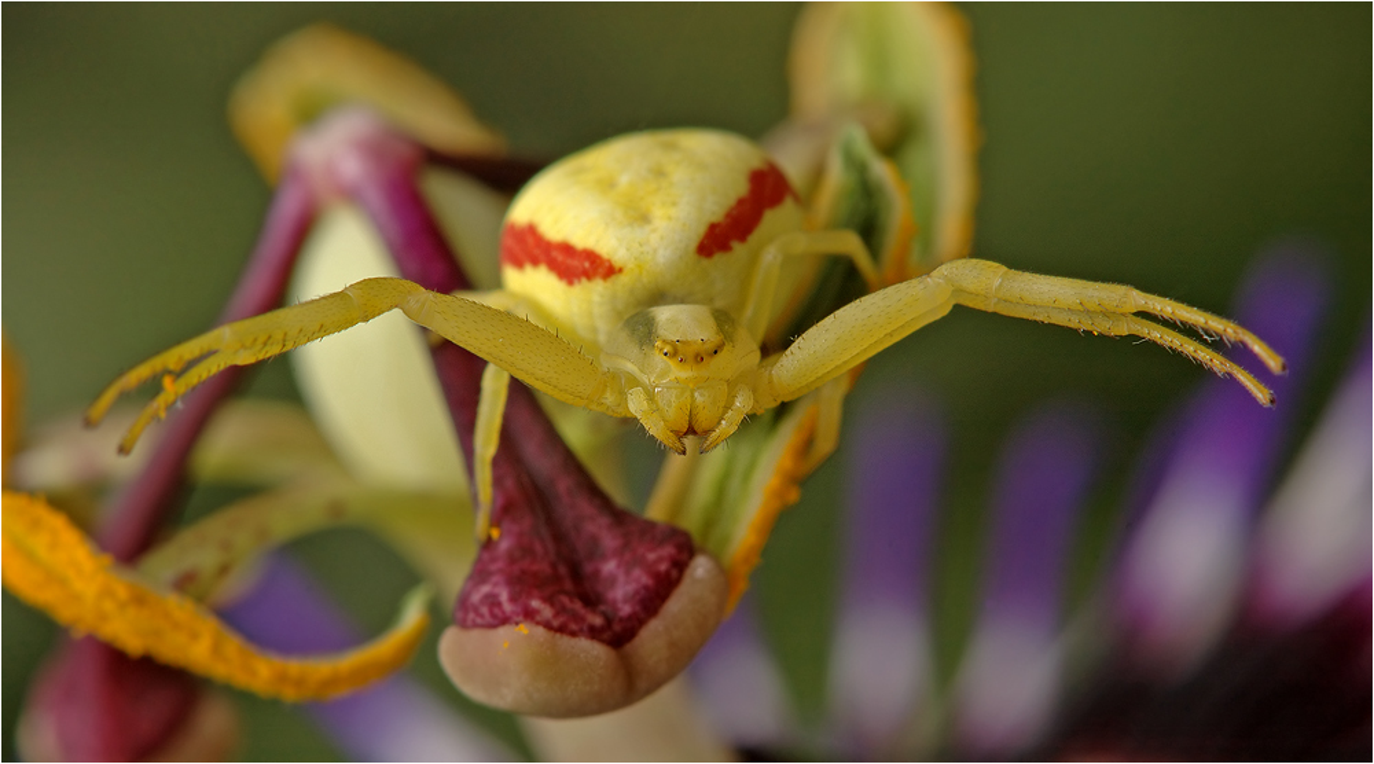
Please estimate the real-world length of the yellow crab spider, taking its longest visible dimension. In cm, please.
~2.3 cm.

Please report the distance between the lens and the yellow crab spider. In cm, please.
~4.5 cm.

